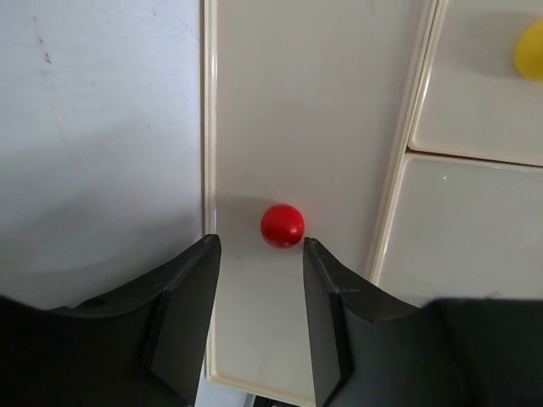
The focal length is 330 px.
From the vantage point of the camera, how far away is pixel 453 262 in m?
0.143

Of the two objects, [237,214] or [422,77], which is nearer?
[422,77]

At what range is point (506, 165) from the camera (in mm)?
124

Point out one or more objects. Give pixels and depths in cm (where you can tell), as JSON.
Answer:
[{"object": "red knob", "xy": [282, 225], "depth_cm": 14.3}, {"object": "yellow knob", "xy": [530, 50]}]

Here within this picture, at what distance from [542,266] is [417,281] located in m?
0.048

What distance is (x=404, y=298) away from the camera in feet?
0.509

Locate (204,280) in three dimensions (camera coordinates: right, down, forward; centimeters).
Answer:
(-2.4, 2.6, 11.9)

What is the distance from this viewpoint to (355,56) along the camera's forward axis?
0.397ft

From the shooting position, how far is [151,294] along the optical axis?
0.267 feet

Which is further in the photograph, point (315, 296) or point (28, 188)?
point (315, 296)

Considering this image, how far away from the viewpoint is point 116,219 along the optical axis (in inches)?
3.69

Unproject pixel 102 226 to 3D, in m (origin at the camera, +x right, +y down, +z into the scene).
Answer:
(-0.045, 0.005, 0.088)

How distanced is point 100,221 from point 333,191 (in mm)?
91

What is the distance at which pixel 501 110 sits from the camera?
11.7 cm

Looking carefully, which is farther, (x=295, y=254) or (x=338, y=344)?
(x=295, y=254)

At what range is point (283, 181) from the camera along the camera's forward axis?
0.479 ft

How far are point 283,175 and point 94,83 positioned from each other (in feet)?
0.275
